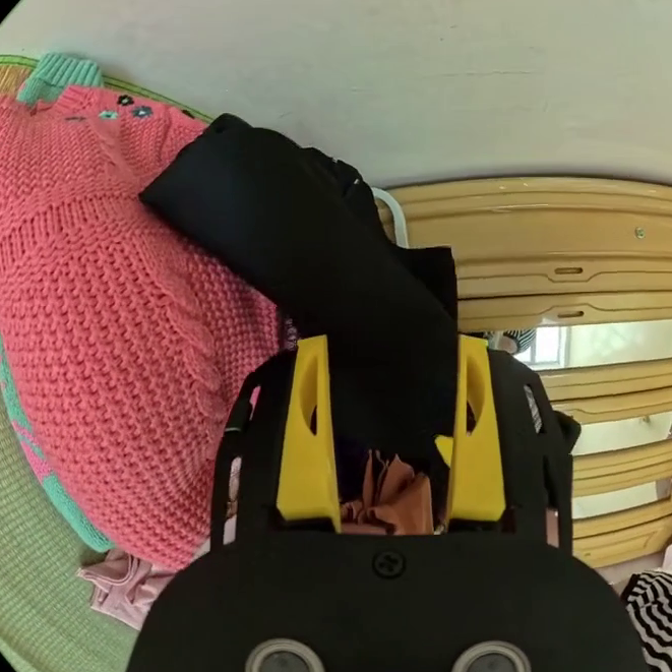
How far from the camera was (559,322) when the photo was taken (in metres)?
0.420

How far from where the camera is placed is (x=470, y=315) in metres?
0.481

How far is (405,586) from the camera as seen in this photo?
0.130ft

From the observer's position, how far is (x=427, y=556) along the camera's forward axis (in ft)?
0.143

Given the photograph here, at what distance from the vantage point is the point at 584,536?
502 mm

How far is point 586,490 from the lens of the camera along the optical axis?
481 millimetres

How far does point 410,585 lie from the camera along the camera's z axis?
4.0 cm
